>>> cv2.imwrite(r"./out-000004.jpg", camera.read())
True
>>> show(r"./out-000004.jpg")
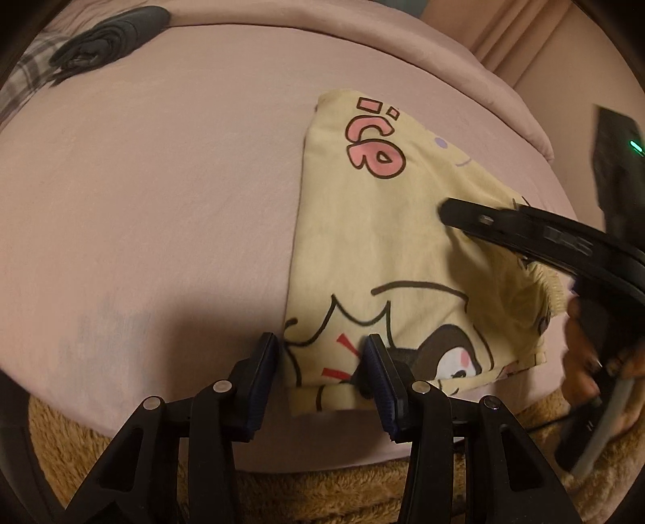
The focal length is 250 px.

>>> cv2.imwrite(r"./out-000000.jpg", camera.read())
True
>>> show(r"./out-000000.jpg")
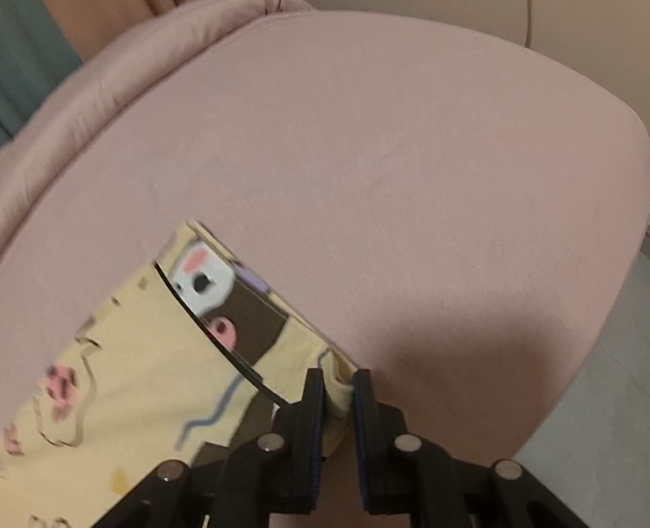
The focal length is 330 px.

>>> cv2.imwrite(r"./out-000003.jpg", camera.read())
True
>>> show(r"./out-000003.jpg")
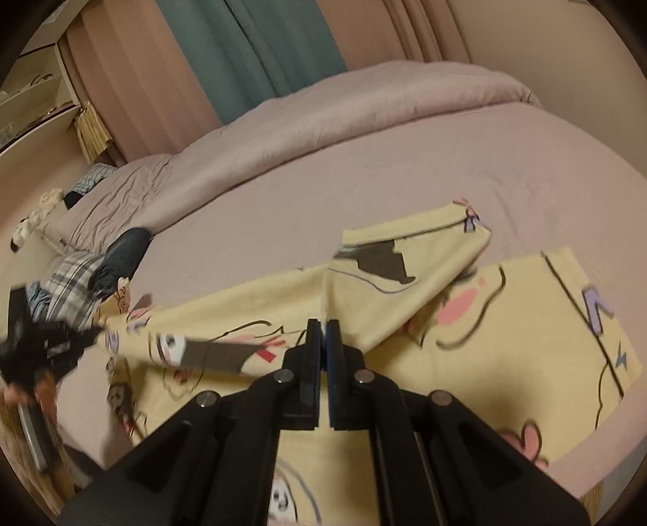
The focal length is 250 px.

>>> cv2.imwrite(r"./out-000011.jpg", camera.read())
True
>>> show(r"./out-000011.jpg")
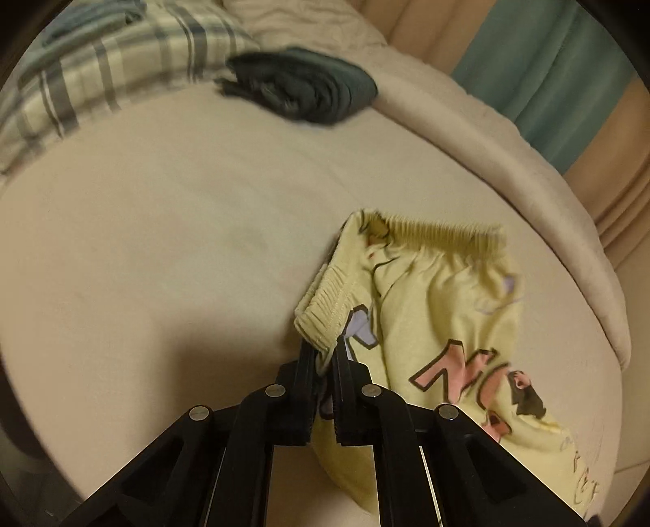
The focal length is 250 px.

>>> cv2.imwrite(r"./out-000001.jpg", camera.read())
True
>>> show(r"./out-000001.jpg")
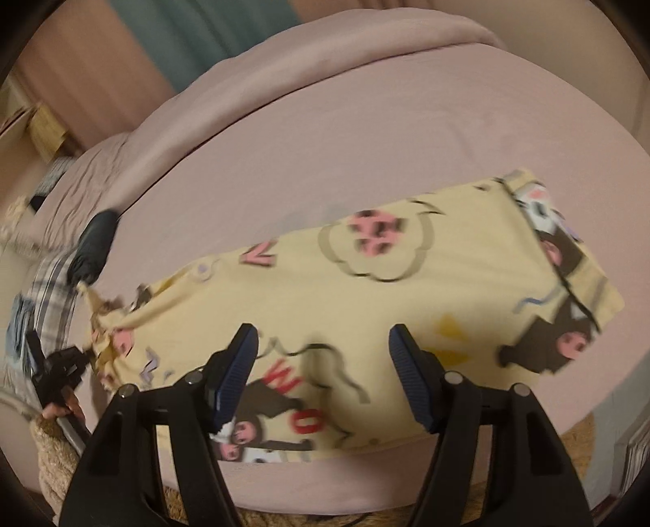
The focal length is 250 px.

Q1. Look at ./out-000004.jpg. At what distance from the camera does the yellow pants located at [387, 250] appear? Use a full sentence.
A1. The scene depth at the yellow pants located at [387, 250] is 13.3 cm.

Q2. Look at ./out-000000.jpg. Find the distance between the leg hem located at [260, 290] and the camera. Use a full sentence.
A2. The camera is separated from the leg hem located at [260, 290] by 16.2 cm.

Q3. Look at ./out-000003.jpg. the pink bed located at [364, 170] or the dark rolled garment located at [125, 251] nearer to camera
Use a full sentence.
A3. When the pink bed located at [364, 170] and the dark rolled garment located at [125, 251] are compared by distance to the camera, the closer is the pink bed.

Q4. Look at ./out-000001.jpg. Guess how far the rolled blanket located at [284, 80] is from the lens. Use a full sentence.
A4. The camera is separated from the rolled blanket located at [284, 80] by 42.9 cm.

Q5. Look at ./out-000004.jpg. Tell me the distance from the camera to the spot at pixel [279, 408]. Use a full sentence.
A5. The z-distance from the camera to the spot at pixel [279, 408] is 10.3 cm.

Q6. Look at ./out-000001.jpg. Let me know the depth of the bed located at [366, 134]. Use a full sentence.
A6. The bed located at [366, 134] sits 27.8 cm from the camera.

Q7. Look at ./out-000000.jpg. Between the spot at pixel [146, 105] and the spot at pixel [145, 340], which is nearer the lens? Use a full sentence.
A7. Of the spot at pixel [145, 340] and the spot at pixel [146, 105], the one in front from the camera's view is the spot at pixel [145, 340].

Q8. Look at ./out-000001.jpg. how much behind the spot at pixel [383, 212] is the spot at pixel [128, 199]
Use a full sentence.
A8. Subtracting the depth of the spot at pixel [383, 212] from that of the spot at pixel [128, 199] gives 35.1 cm.

